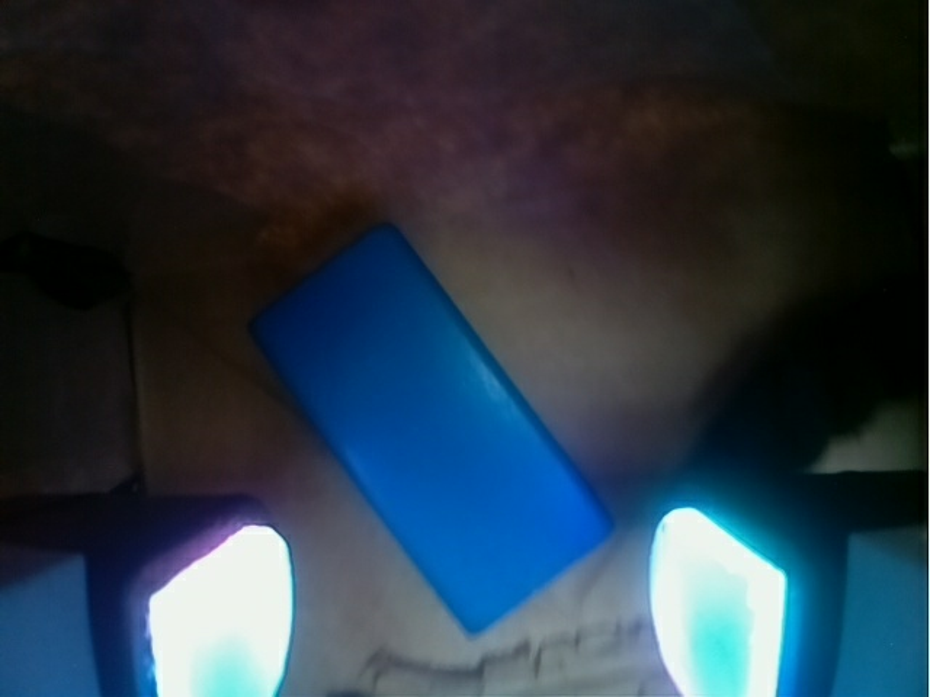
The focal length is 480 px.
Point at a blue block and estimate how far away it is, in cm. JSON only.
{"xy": [382, 362], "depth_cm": 9.3}
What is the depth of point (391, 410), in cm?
9.2
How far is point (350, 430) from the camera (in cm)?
9.2
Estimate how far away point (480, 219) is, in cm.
10.5
